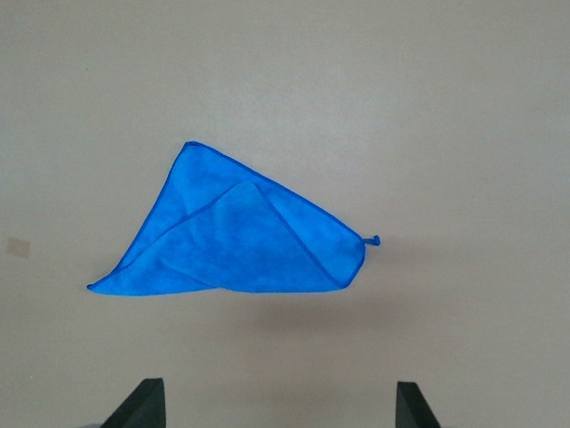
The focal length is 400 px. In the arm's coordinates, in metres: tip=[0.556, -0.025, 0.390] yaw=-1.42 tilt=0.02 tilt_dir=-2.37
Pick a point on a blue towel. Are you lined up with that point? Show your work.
Blue towel: pixel (224, 228)
Going straight down, the gripper lands at: (296, 252)
Gap right in the picture ≈ -0.097 m
Gap up in the picture ≈ 0.035 m
Picture right, in the arm's axes = (cos(yaw), sin(yaw)) = (cos(-1.42), sin(-1.42)) = (0.150, -0.989)
Picture up, in the arm's axes = (-sin(yaw), cos(yaw)) = (0.989, 0.150)
Move = gap right × picture right + gap up × picture up = -0.097 × (0.150, -0.989) + 0.035 × (0.989, 0.150) = (0.020, 0.101) m
Goal = tip + move = (0.556, -0.025) + (0.020, 0.101) = (0.576, 0.076) m
Distance to move = √(0.020² + 0.101²) = 0.103 m
Lined up (within 0.02 m)? 0.103 ≥ 0.02, so no
